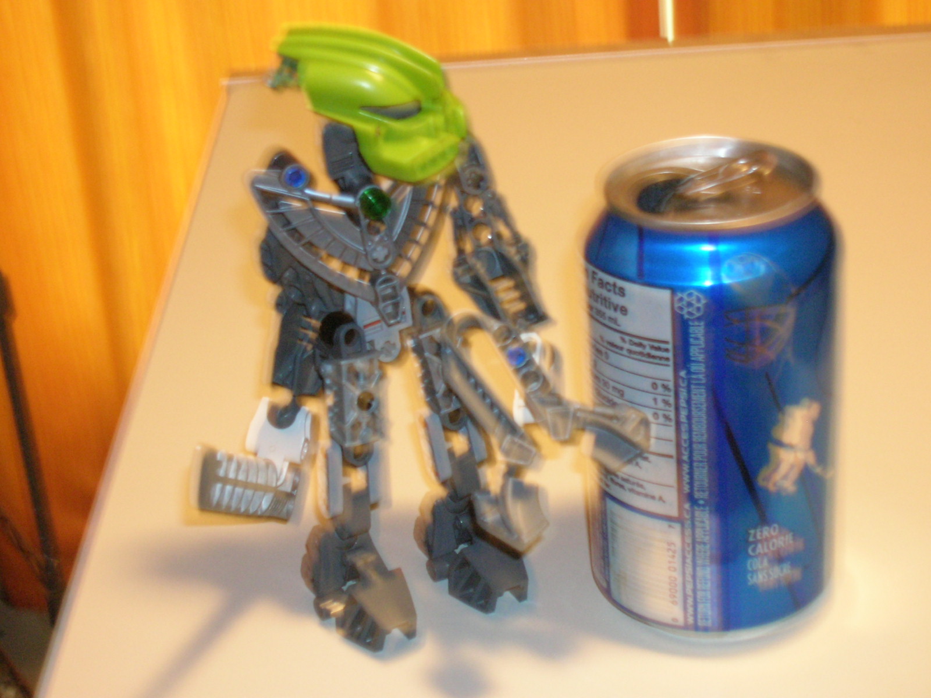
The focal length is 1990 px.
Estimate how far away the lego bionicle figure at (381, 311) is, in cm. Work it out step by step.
Opposite edges: (374, 31), (374, 649)
Actual size ≈ 15.9 cm
Size in the image = 649 - 31 = 618 px
Depth = focal length * actual size / size in the image = 1990 * 15.9 / 618 = 51.2 cm
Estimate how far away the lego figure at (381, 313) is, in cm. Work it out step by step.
Opposite edges: (373, 31), (373, 650)
Actual size ≈ 15.9 cm
Size in the image = 650 - 31 = 619 px
Depth = focal length * actual size / size in the image = 1990 * 15.9 / 619 = 51.1 cm
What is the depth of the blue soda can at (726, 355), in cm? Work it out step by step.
Opposite edges: (710, 138), (710, 634)
Actual size ≈ 13.4 cm
Size in the image = 634 - 138 = 496 px
Depth = focal length * actual size / size in the image = 1990 * 13.4 / 496 = 53.8 cm
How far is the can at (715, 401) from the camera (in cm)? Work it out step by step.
Opposite edges: (709, 135), (709, 634)
Actual size ≈ 13.4 cm
Size in the image = 634 - 135 = 499 px
Depth = focal length * actual size / size in the image = 1990 * 13.4 / 499 = 53.4 cm
